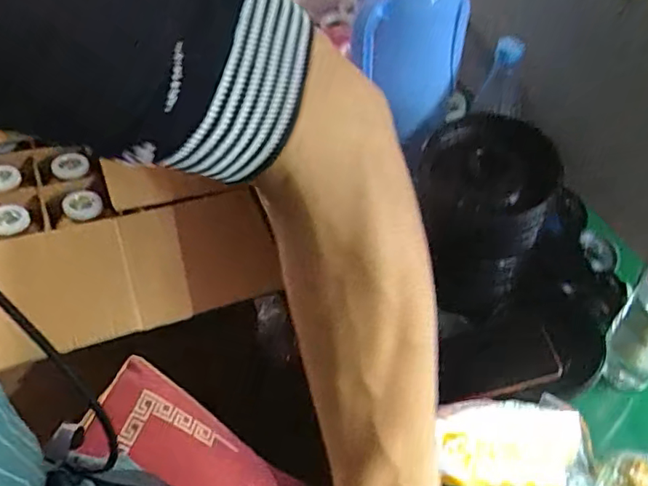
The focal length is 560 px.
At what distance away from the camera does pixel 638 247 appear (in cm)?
69.3

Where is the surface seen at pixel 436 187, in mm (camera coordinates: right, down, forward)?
(119, -59, 583)

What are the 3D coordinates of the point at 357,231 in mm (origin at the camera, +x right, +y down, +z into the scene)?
(14, -5, 226)

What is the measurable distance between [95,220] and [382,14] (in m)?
0.556

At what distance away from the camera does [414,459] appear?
0.256m

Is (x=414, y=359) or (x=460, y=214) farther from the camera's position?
(x=460, y=214)

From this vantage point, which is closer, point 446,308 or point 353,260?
point 353,260

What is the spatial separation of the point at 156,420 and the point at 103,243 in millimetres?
376

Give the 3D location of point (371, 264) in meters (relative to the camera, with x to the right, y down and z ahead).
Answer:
(0.020, 0.009, 0.228)

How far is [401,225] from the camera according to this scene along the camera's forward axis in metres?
0.230

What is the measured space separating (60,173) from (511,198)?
0.779 meters

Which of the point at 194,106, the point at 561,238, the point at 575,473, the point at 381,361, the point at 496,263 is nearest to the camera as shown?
the point at 194,106

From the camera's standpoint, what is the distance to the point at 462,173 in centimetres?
58.4

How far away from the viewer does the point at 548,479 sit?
1.600 ft

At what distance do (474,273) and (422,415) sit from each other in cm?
37.9

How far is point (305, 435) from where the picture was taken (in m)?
1.603

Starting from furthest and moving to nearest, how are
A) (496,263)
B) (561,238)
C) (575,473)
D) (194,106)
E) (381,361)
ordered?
1. (561,238)
2. (496,263)
3. (575,473)
4. (381,361)
5. (194,106)

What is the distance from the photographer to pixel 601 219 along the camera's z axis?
70.8cm

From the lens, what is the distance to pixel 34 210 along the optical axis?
3.102 feet

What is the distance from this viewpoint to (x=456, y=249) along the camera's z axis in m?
0.594

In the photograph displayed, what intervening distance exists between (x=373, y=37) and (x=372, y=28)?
0.090 ft

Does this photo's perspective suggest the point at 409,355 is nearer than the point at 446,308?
Yes

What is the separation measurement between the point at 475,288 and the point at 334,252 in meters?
0.426
